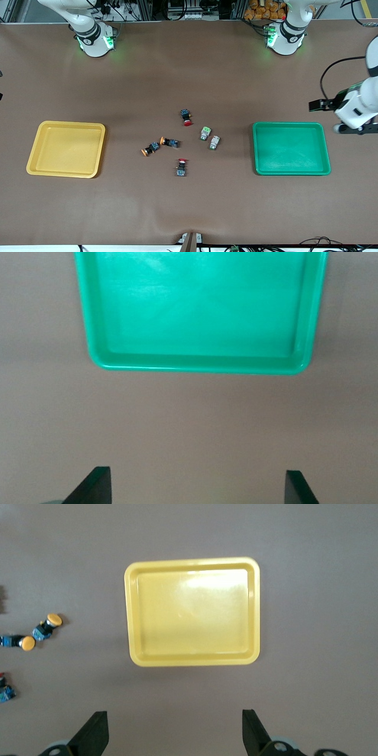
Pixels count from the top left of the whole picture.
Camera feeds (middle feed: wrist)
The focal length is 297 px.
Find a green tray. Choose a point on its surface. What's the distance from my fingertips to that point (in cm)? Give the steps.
Where the fingertips would meet: pixel (198, 486), depth ≈ 16.4 cm
Green tray: pixel (199, 363), depth ≈ 46.2 cm
Ahead = object depth - fingertip depth = 46.2 - 16.4 = 29.8 cm
Right of the fingertips ≈ -1.7 cm
Down from the fingertips ≈ -8.0 cm
Straight-line distance = √(ahead² + right² + down²) = √(29.8² + (-1.7)² + (-8.0)²) = 30.9 cm
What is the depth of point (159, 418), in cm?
52.2
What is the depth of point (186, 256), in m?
0.41
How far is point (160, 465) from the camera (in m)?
0.56
